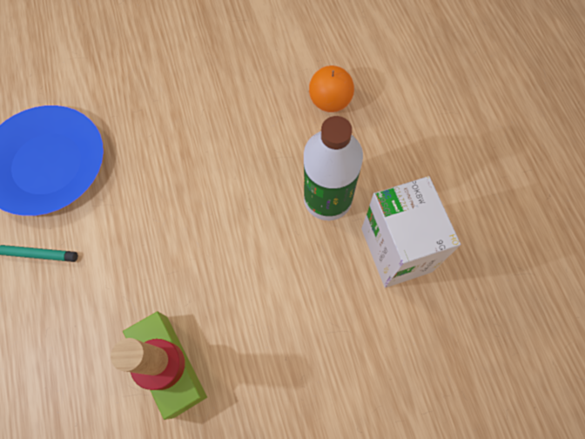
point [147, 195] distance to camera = 0.63 meters
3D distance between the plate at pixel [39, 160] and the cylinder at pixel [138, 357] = 0.36 meters
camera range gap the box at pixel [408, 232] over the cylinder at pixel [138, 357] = 0.07 meters
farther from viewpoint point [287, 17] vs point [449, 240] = Point [287, 17]
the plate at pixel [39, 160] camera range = 0.64 meters
